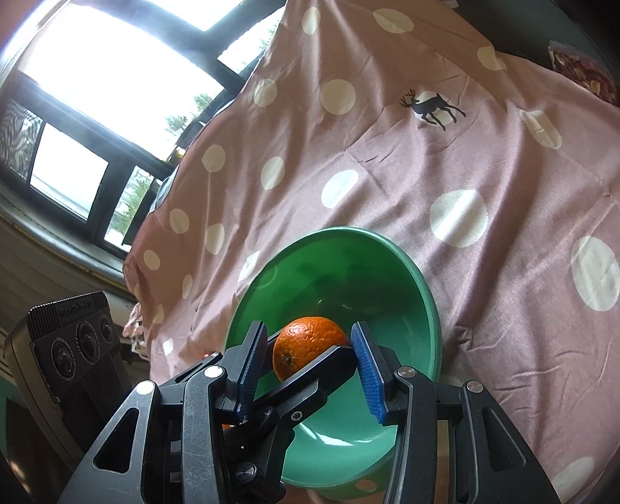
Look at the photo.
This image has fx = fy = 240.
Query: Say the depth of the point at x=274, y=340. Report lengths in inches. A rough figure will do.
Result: 5 in
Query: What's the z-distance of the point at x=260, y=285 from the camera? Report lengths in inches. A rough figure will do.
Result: 10 in
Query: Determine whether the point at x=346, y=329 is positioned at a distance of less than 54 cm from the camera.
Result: Yes
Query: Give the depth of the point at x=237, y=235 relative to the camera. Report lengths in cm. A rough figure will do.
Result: 46 cm
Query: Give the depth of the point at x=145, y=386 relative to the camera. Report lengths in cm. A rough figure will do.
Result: 6 cm
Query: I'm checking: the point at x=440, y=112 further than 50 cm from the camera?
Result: No
